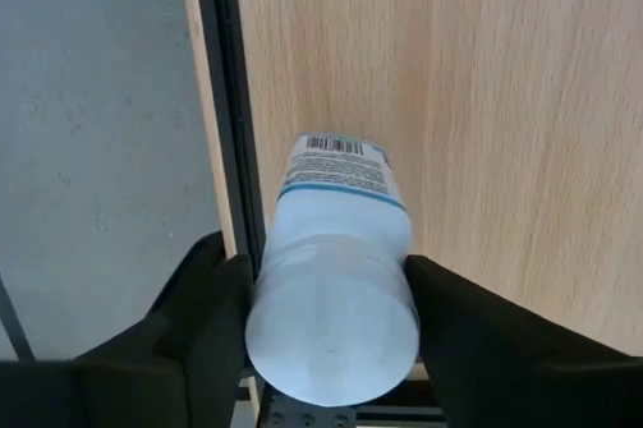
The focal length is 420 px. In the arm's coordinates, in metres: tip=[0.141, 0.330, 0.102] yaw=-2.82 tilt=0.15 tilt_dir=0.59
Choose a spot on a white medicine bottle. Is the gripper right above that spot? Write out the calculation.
White medicine bottle: pixel (331, 286)
Where the gripper would land: (337, 274)
Offset right in the image ≈ -0.001 m
Offset up in the image ≈ 0.011 m, after correcting for the viewing angle (in raw pixels, the point is below the landing spot)
Image right, in the arm's axes = (cos(yaw), sin(yaw)) = (cos(-2.82), sin(-2.82)) = (-0.949, -0.316)
Image up, in the arm's axes = (-sin(yaw), cos(yaw)) = (0.316, -0.949)
Move = offset right * image right + offset up * image up = -0.001 * (-0.949, -0.316) + 0.011 * (0.316, -0.949) = (0.004, -0.010) m
Target = tip + move = (0.141, 0.330) + (0.004, -0.010) = (0.145, 0.320) m
Distance to move = sqrt(0.004^2 + (-0.010)^2) = 0.011 m
Lined up (within 0.02 m)? 0.011 < 0.02, so yes
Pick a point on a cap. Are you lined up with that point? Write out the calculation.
Cap: pixel (326, 244)
Where the gripper would land: (337, 274)
Offset right in the image ≈ -0.002 m
Offset up in the image ≈ 0.015 m
Image right, in the arm's axes = (cos(yaw), sin(yaw)) = (cos(-2.82), sin(-2.82)) = (-0.949, -0.316)
Image up, in the arm's axes = (-sin(yaw), cos(yaw)) = (0.316, -0.949)
Move = offset right * image right + offset up * image up = -0.002 * (-0.949, -0.316) + 0.015 * (0.316, -0.949) = (0.007, -0.014) m
Target = tip + move = (0.141, 0.330) + (0.007, -0.014) = (0.148, 0.316) m
Distance to move = sqrt(0.007^2 + (-0.014)^2) = 0.016 m
Lined up (within 0.02 m)? 0.016 < 0.02, so yes
